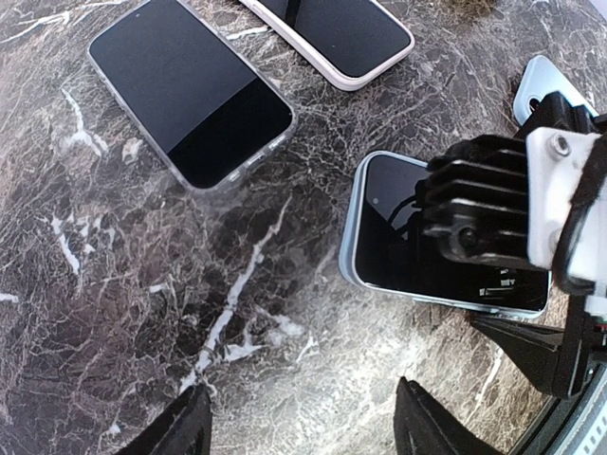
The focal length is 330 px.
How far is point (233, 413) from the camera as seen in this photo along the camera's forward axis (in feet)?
0.513

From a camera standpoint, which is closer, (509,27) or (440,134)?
(440,134)

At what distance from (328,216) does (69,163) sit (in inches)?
6.40

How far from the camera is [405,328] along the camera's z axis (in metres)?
0.171

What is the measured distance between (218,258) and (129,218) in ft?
0.186

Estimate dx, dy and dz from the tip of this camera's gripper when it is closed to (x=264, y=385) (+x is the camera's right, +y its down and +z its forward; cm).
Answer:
(-1.9, 3.0, 6.8)

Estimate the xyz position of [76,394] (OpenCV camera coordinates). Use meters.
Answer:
(-0.132, 0.100, 0.148)

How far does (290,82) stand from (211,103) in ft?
0.166

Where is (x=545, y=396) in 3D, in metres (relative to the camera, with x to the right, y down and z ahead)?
(0.190, 0.127, 0.173)

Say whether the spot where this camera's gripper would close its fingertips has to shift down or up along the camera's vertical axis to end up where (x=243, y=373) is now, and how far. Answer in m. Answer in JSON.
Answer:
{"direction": "down", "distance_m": 0.023}

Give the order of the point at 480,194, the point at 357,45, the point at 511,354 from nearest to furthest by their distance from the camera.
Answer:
the point at 480,194 → the point at 511,354 → the point at 357,45

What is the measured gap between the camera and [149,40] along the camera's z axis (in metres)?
0.171

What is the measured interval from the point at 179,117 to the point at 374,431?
212mm

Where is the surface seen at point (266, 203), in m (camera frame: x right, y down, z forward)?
(-0.016, -0.014, 0.174)

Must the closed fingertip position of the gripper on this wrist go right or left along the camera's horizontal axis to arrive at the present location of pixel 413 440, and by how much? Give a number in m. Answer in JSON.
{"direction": "right", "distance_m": 0.031}

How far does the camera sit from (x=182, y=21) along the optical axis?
6.88 inches

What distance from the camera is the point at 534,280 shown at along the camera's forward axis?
16.6cm

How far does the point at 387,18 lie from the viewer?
0.188 metres

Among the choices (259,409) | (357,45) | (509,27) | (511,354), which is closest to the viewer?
(511,354)

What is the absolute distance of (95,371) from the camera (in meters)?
0.152

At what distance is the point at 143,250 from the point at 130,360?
6.3 centimetres

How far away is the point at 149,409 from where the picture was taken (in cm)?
15.2

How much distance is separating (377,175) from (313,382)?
0.114m

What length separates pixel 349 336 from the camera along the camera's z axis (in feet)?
0.552

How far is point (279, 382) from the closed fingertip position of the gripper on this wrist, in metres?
0.075

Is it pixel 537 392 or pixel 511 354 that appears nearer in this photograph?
pixel 511 354
